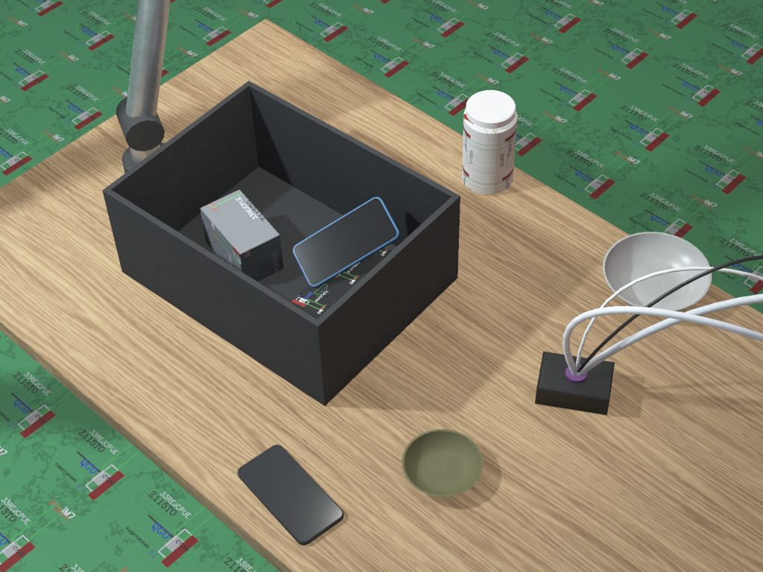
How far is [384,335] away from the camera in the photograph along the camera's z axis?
1.91m

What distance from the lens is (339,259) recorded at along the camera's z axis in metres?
1.94

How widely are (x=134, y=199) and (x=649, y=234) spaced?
75.4cm

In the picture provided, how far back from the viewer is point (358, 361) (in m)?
1.88

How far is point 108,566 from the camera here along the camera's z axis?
2507 millimetres

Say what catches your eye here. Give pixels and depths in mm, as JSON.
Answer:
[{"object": "phone", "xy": [290, 494], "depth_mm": 1760}, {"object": "bowl", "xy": [652, 258], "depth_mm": 2021}]

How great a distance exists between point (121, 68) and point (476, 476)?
202.8 centimetres

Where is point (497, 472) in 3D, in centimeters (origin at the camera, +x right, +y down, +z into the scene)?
(15.2, 24.4, 178.6)

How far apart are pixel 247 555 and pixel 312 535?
2.729 feet

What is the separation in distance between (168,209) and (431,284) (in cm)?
41.5

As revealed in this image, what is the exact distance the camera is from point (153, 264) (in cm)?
194.5

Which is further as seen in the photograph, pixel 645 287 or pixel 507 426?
pixel 645 287

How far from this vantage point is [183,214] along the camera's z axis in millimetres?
2076

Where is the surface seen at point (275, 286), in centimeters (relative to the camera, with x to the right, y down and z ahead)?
(-15.6, 0.1, 200.7)

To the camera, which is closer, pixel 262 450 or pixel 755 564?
pixel 755 564

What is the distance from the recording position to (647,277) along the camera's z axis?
172.5 centimetres

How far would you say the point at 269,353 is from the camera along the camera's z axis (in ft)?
6.15

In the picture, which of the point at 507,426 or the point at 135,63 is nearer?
the point at 507,426
